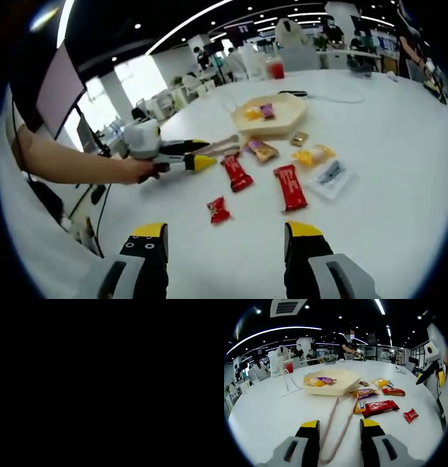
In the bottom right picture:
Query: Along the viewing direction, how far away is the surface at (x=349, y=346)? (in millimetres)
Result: It's roughly 1479 millimetres from the lens.
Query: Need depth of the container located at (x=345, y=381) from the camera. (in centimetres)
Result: I'd estimate 28.1 centimetres.
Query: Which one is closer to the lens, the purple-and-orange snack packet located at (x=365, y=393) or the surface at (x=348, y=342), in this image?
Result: The purple-and-orange snack packet located at (x=365, y=393), it seems.
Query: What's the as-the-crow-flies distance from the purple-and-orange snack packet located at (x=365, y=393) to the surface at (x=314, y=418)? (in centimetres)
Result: Estimated: 13.5 centimetres.
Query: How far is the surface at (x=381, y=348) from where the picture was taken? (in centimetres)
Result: That's 452.6 centimetres.
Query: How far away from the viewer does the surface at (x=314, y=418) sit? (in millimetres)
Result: Roughly 129 millimetres from the viewpoint.
